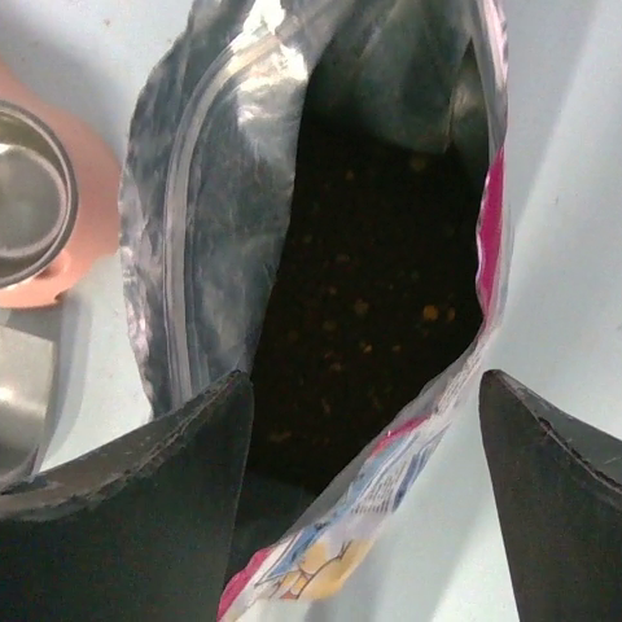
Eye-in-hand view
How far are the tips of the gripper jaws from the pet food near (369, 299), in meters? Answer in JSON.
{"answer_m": 0.18}
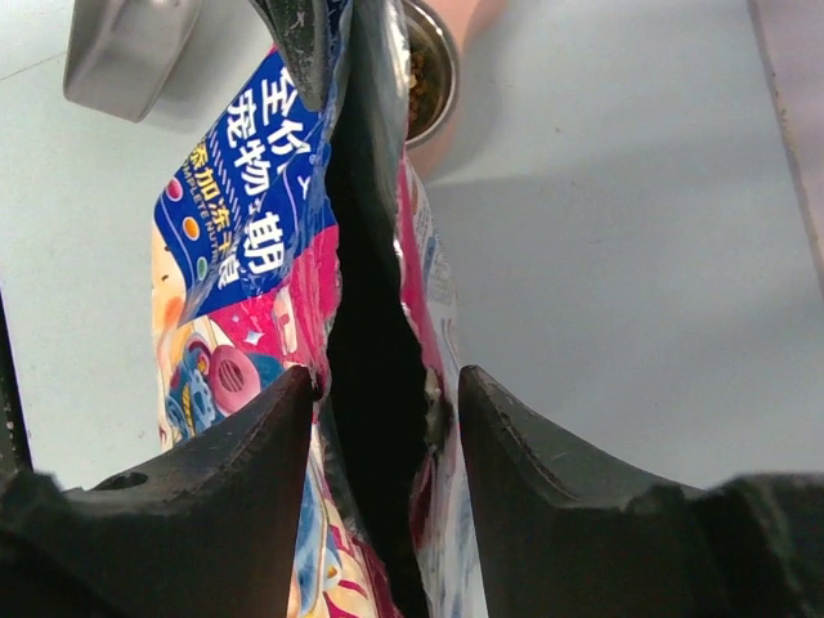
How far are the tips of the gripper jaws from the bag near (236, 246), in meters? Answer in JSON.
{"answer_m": 0.09}
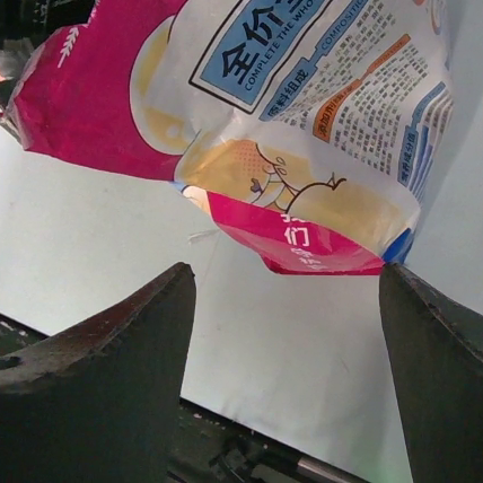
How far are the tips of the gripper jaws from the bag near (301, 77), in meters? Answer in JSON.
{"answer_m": 0.09}
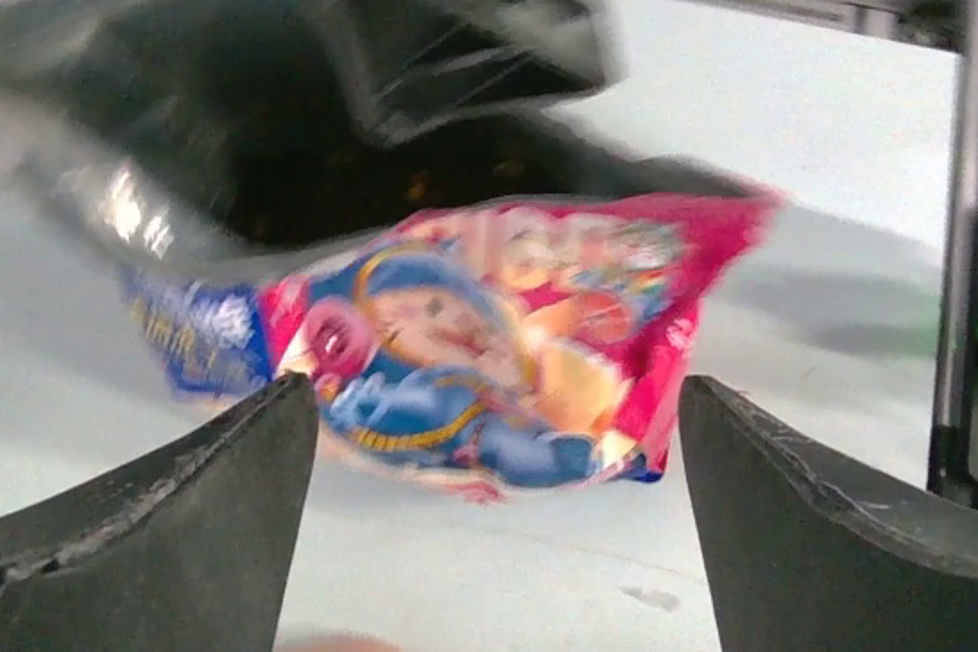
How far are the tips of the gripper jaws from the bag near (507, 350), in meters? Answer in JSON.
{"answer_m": 0.15}
